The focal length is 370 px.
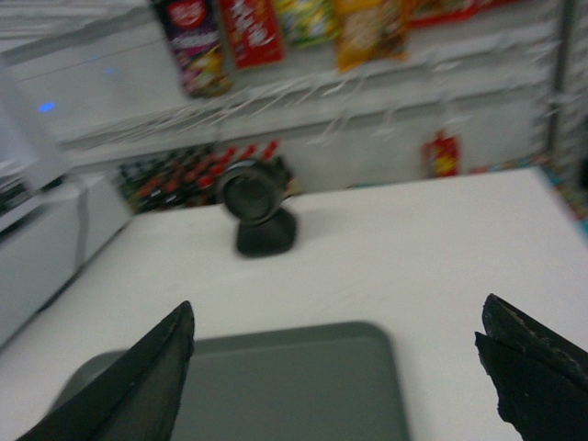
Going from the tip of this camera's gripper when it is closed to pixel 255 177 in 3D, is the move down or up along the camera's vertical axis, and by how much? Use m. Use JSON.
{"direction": "up", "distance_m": 0.089}

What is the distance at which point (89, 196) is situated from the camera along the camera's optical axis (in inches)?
26.14

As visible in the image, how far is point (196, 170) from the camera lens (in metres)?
1.12

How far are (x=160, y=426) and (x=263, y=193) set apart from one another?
17.29 inches

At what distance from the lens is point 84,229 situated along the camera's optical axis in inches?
25.49

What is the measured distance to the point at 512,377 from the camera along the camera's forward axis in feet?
0.28

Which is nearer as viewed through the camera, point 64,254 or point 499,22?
point 64,254

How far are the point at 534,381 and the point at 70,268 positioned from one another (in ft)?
2.27

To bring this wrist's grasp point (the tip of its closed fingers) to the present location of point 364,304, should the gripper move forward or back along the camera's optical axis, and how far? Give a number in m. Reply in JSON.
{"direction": "forward", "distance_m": 0.309}

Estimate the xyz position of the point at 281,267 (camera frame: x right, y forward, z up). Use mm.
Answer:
(-27, 506, -56)

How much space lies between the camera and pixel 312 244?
0.53 metres

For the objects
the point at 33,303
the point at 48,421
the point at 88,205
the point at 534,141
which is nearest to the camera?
the point at 48,421

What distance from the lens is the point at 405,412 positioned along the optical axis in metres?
0.28

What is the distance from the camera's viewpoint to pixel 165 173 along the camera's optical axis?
3.631 feet

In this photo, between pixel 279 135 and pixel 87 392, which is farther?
pixel 279 135

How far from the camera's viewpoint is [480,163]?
3.491 ft

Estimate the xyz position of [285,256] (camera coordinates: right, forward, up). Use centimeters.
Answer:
(-2.3, 52.5, -4.2)

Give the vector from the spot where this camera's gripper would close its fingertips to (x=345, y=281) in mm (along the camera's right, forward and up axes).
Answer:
(46, 349, -44)

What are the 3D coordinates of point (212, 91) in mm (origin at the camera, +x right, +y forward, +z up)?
(-253, 1043, 387)

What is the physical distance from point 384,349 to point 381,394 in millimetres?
41

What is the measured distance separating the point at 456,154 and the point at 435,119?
11.2 cm

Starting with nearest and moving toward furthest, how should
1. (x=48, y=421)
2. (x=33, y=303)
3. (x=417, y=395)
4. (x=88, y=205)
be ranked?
(x=48, y=421) < (x=417, y=395) < (x=33, y=303) < (x=88, y=205)

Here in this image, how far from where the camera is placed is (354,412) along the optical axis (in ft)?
1.00

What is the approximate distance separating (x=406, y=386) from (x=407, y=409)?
2.1 centimetres

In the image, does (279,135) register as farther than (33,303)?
Yes

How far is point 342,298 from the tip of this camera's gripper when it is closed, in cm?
33.3
